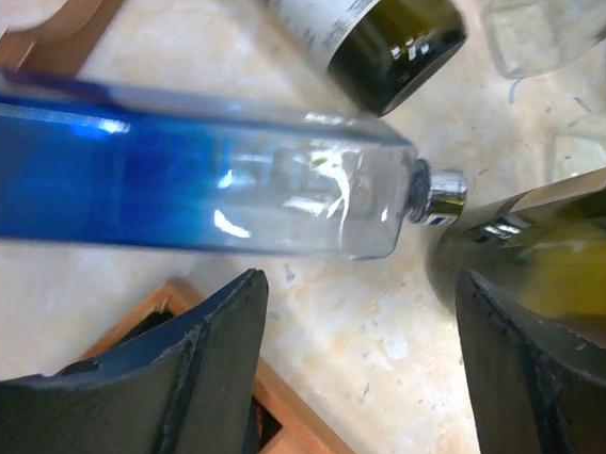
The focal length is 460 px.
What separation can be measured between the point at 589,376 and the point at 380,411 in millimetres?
219

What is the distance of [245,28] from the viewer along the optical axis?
280mm

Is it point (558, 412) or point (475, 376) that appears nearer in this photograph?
point (558, 412)

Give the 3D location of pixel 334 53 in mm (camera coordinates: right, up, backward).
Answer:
(16, 87, -230)

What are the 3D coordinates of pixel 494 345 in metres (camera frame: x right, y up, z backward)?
(0.044, -0.027, -0.101)

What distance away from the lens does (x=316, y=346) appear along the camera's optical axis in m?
0.27

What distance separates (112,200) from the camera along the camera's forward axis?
0.20m

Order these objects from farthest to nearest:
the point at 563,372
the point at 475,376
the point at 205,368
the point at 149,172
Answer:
the point at 149,172 → the point at 475,376 → the point at 205,368 → the point at 563,372

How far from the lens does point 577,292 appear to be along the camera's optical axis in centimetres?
13.8

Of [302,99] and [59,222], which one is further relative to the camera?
[302,99]

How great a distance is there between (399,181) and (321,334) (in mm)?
105

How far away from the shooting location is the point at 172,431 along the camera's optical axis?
8.0cm

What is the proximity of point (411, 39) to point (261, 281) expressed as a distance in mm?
140

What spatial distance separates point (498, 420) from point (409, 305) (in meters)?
0.17

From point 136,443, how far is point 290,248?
14.6 centimetres

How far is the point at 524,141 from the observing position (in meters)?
0.28

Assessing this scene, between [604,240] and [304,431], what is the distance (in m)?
0.15

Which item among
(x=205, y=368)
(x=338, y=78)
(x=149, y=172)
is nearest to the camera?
(x=205, y=368)

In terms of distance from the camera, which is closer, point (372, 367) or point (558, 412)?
point (558, 412)

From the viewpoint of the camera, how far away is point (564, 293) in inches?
5.69

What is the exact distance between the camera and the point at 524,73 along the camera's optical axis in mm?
284

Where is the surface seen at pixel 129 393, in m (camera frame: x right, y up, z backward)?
(-0.023, -0.023, -0.066)

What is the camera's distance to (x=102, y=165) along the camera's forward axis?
19.1cm
